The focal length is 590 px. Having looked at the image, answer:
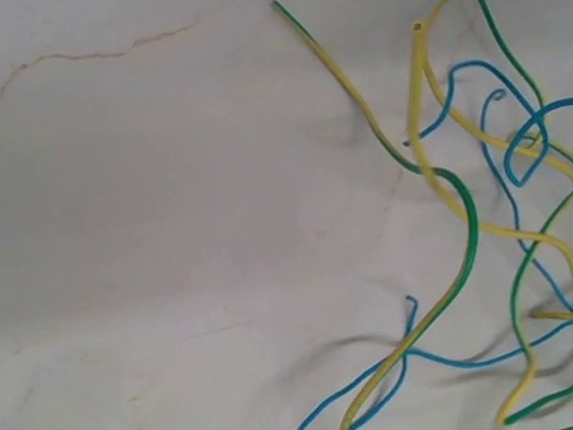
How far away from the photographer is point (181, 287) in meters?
0.214

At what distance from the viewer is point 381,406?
0.229m

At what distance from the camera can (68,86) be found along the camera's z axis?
0.720 feet

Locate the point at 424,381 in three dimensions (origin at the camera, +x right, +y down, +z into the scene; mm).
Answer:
(55, 67, 238)

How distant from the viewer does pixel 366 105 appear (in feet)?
0.857

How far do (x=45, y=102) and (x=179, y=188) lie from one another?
0.058 metres

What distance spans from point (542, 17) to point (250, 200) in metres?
0.190

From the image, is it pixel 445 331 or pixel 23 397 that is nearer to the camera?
pixel 23 397

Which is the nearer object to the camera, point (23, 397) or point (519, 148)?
point (23, 397)

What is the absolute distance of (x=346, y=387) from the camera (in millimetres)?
226

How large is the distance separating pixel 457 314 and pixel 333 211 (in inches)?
2.71

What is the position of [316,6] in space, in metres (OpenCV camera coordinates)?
(0.013, -0.092, 0.267)

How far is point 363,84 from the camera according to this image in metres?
0.264

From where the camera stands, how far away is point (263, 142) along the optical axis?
0.241 metres

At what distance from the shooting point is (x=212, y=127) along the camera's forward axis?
235 mm

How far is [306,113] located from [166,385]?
124 mm

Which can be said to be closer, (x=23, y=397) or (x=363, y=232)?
(x=23, y=397)

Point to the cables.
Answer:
(518, 290)
